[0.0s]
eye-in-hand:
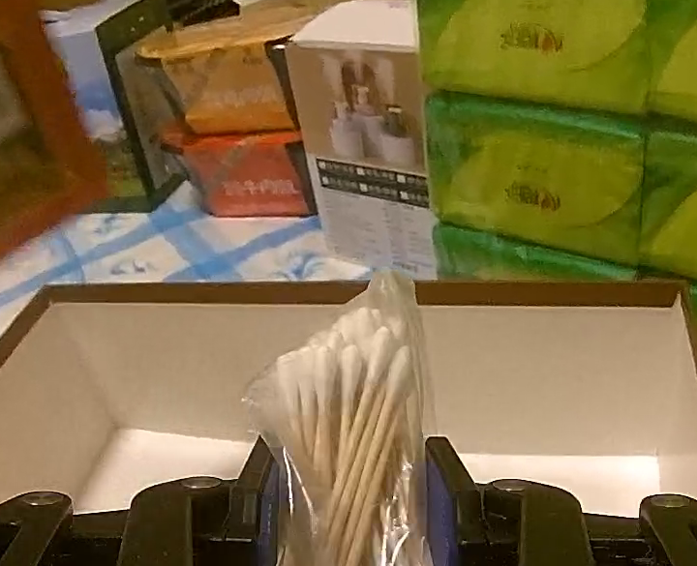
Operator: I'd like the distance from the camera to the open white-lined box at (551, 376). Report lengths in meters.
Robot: 0.344 metres.
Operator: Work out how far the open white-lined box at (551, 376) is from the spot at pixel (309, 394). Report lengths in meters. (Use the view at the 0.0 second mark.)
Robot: 0.232 metres.
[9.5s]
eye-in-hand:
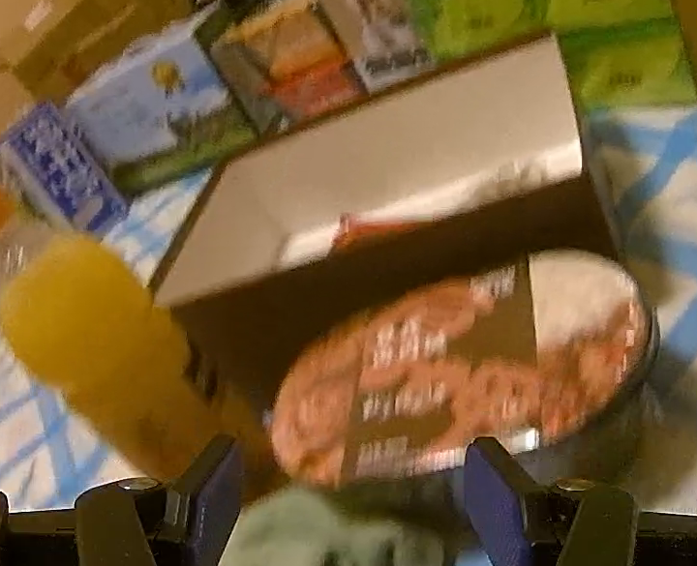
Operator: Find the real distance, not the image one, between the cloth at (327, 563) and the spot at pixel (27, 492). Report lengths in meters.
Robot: 0.414 metres.
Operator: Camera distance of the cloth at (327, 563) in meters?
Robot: 0.368 metres.
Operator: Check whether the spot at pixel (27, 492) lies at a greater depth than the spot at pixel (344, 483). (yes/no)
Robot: Yes.
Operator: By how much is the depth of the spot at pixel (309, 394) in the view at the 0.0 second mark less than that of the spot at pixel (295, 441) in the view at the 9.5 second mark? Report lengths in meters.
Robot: 0.246 metres.
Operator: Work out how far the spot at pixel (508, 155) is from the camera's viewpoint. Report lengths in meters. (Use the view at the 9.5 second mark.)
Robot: 0.654 metres.
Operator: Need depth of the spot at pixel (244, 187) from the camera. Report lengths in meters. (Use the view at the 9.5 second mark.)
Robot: 0.718 metres.
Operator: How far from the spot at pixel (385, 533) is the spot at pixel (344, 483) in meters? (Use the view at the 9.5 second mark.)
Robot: 0.039 metres.
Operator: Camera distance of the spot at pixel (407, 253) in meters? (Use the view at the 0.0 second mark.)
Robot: 0.535 metres.
